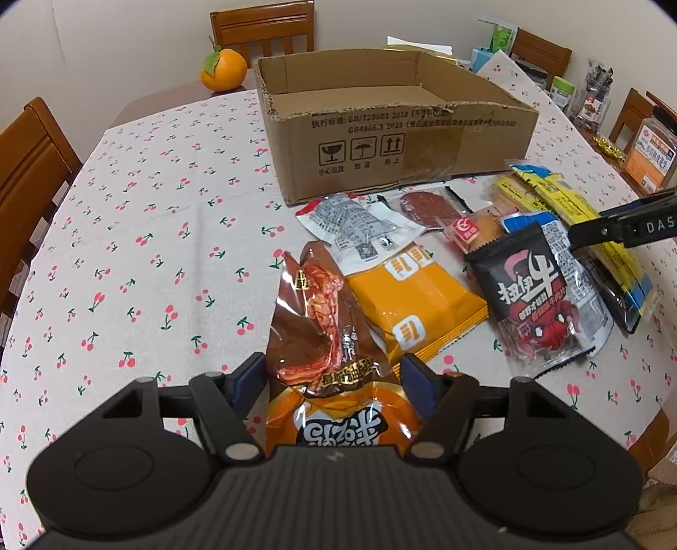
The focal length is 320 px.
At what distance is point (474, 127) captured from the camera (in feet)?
0.731

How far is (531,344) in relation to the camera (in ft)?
0.501

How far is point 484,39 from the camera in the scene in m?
1.044

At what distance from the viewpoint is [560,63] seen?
0.824 metres

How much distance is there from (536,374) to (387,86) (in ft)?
1.405

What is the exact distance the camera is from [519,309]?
0.155 meters

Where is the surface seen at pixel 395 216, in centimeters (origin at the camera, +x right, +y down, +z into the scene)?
(4.1, -4.5, 20.6)

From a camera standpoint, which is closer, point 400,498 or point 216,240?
point 400,498

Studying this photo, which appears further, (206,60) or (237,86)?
(237,86)

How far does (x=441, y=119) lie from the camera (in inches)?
8.27

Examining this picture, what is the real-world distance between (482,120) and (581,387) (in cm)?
21.9

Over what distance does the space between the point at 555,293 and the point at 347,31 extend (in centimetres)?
131.5

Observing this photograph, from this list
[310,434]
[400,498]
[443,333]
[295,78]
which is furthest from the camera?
[295,78]

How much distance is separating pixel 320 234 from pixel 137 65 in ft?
4.142

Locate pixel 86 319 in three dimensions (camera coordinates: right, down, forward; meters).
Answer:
(-0.184, 0.026, 0.179)

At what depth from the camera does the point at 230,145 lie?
30.9cm

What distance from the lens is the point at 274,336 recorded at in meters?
0.152

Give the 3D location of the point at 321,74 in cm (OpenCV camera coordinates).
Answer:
(-1.8, -29.1, 36.6)

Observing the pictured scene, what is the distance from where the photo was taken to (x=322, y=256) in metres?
0.170

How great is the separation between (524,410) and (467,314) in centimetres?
9.7

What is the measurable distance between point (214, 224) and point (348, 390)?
0.169 meters

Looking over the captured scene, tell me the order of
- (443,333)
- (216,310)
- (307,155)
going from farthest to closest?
1. (307,155)
2. (216,310)
3. (443,333)

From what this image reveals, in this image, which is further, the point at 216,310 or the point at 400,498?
the point at 216,310
